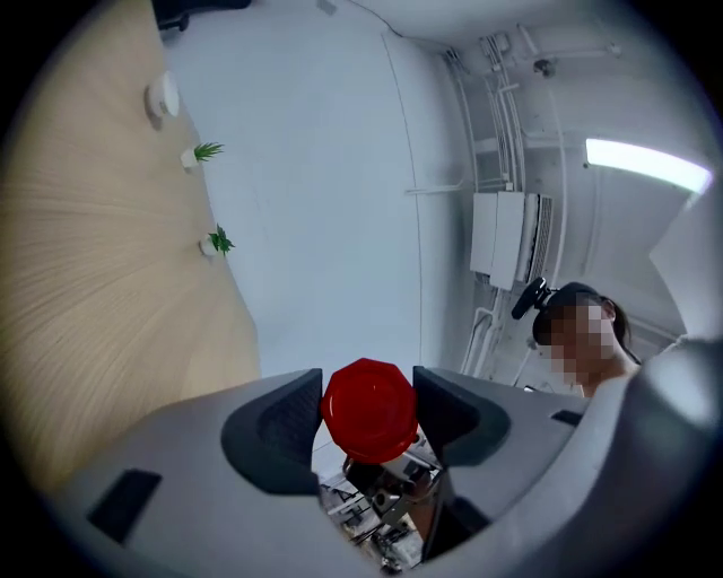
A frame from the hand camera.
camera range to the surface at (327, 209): 37.3 inches
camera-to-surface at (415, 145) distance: 46.0 inches
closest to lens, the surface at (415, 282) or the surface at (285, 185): the surface at (285, 185)
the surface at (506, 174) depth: 51.9 inches
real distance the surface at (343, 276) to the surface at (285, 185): 25.6 inches
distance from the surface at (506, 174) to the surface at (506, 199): 16.0 inches
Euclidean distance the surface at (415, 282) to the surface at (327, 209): 41.0 inches
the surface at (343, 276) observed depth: 44.6 inches
